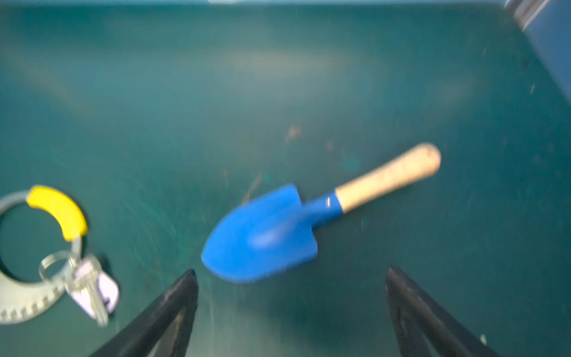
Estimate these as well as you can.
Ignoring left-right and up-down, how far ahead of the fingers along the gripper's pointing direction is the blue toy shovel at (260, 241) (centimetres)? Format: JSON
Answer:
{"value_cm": 5.5}
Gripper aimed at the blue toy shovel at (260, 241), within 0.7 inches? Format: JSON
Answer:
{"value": false}
